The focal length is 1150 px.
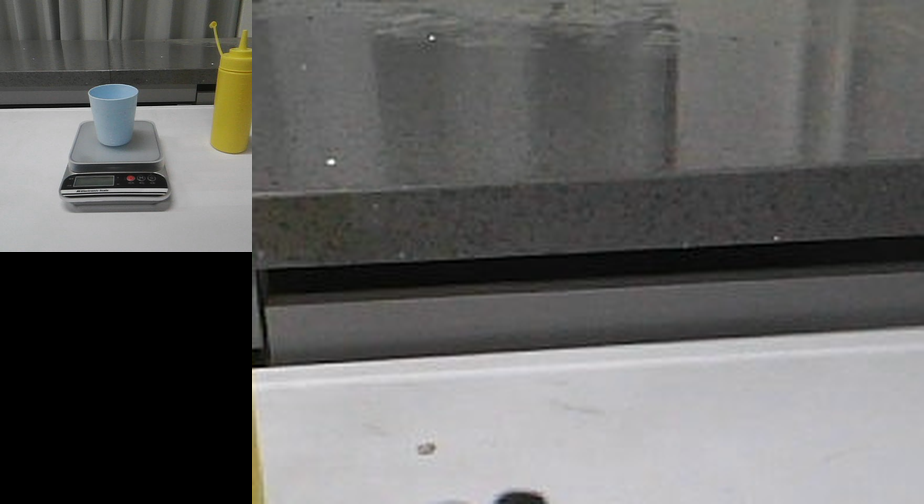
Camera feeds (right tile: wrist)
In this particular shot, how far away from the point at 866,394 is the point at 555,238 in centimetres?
16.8

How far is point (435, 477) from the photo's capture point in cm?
49.9

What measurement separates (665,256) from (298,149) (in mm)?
212

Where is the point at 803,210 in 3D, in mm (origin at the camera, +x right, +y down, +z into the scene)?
(108, -21, 596)

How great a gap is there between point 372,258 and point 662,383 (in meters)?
0.158

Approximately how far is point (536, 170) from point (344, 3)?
1.980 ft

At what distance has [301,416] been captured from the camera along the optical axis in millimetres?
547

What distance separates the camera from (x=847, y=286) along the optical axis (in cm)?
62.9

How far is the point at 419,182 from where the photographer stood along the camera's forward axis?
0.576m

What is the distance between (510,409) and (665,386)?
79 mm

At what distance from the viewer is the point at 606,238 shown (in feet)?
1.924

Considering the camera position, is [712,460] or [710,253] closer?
[712,460]

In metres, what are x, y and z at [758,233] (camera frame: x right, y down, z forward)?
(0.086, -0.009, 0.597)

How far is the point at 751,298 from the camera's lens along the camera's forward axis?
62.5 centimetres

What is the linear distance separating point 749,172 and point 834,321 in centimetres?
10.5

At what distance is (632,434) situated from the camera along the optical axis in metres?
0.532

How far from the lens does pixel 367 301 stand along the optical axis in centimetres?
59.8

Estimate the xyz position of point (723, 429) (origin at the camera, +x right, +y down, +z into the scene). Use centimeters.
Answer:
(6.2, 8.2, 53.6)

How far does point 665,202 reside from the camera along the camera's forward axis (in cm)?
58.4
